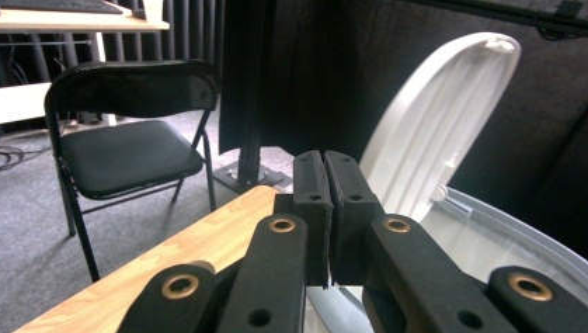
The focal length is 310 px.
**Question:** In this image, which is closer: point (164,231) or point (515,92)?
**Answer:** Point (515,92).

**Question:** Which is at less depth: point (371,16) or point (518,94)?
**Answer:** Point (518,94).

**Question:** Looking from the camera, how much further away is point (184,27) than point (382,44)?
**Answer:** 86.7 centimeters.

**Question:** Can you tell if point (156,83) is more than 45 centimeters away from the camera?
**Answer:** Yes.

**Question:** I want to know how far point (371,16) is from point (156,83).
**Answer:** 82.8 centimeters.

